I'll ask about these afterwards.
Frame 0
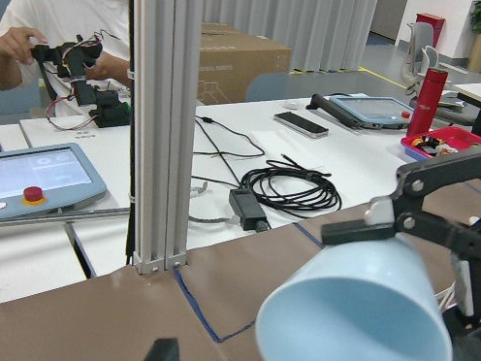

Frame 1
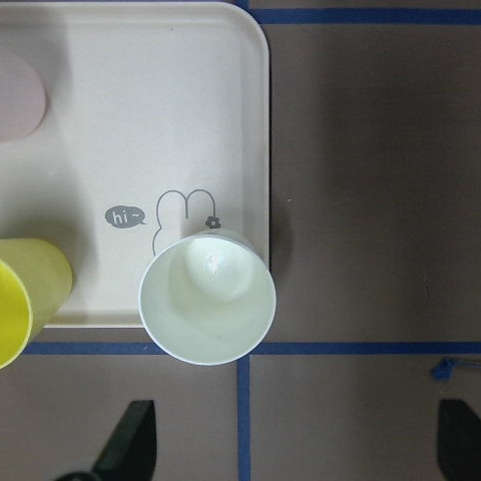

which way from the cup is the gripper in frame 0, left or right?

Left

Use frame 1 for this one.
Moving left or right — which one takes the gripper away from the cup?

Right

